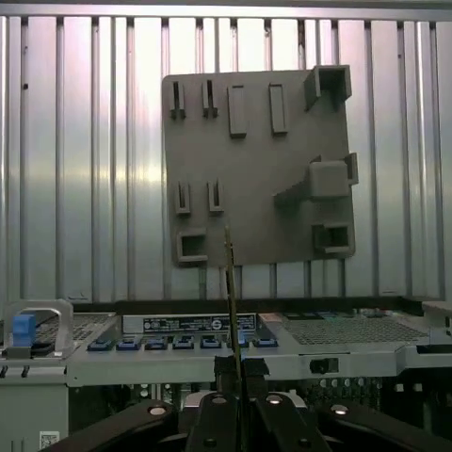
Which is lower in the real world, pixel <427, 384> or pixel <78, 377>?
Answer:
It's pixel <427, 384>.
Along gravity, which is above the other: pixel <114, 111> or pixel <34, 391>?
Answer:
Pixel <34, 391> is higher.
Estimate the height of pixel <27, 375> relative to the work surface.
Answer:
It's 16.6 centimetres up.
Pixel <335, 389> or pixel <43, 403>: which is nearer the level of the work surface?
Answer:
Pixel <335, 389> is lower.
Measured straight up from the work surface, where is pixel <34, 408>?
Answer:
Its height is 16.3 centimetres.
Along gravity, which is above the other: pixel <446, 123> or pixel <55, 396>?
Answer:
Pixel <55, 396> is higher.
